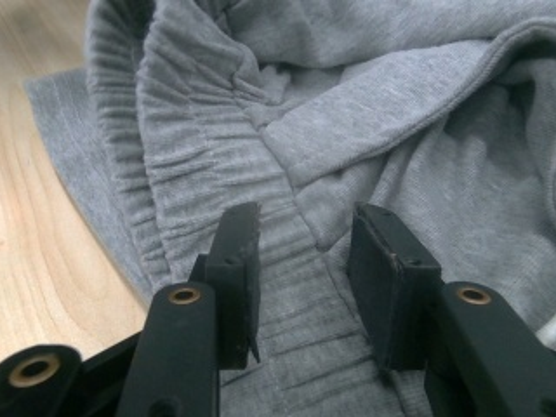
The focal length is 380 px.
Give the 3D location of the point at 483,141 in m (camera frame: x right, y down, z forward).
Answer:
(0.078, -0.025, 0.145)

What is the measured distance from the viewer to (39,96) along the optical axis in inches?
7.08

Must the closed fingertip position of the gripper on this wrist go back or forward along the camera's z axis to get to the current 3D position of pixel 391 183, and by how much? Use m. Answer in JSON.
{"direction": "forward", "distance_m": 0.022}

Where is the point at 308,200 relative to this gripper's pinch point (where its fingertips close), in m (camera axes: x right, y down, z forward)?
(0.004, -0.009, 0.019)

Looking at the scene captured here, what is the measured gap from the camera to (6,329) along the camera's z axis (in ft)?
0.435

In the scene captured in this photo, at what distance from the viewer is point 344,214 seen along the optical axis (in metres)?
0.128

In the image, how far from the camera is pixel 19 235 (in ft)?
0.502

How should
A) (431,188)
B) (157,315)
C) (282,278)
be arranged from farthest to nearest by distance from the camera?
(431,188), (282,278), (157,315)

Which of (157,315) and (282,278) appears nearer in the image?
(157,315)

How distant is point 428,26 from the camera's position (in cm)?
16.7

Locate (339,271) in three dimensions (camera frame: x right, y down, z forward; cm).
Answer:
(1.8, 1.8, 11.1)

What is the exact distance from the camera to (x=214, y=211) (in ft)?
0.420

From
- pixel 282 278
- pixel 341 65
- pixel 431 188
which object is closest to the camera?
pixel 282 278

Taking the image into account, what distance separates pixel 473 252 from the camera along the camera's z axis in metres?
0.115

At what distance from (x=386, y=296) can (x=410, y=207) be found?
0.054 meters

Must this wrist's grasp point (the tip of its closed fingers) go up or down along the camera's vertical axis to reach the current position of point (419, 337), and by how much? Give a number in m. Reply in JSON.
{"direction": "down", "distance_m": 0.020}

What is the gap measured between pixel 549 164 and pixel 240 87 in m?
0.121

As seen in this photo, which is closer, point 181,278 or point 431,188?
point 181,278

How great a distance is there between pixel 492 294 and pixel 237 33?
16.1 centimetres

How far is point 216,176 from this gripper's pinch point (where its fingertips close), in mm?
42

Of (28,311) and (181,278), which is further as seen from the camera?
(28,311)

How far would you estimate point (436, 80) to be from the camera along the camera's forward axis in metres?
0.144

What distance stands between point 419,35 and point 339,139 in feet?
0.229

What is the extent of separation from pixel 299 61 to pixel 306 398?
0.482ft

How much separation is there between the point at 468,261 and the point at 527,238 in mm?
18

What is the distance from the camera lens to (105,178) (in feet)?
0.508

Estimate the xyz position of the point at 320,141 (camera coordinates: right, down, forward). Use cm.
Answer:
(1.6, -2.6, 14.6)
